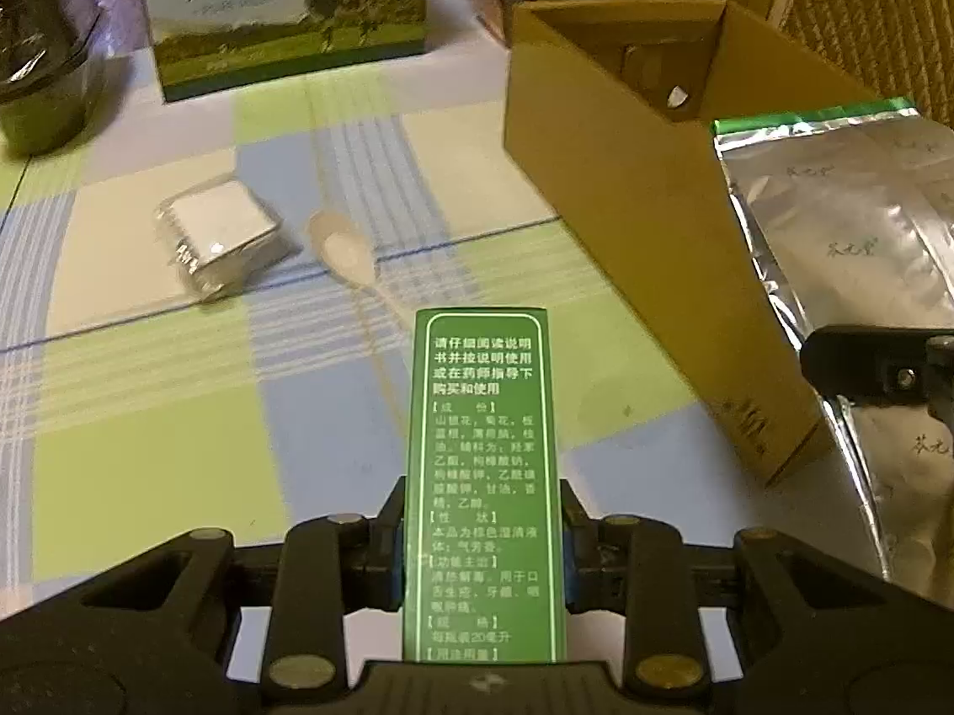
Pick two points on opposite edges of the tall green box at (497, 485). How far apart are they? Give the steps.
Actual size: about 2.9 cm
Opposite edges: (406, 485), (559, 485)
Apparent size = 559 - 406 = 153 px
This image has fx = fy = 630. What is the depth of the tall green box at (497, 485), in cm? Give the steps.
Depth = focal length * actual size / apparent size = 630 * 2.9 / 153 = 11.9 cm
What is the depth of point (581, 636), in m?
0.26
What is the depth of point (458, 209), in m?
0.45
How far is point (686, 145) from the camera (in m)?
0.29
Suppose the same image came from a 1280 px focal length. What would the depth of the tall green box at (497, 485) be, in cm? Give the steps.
Depth = focal length * actual size / apparent size = 1280 * 2.9 / 153 = 24.3 cm
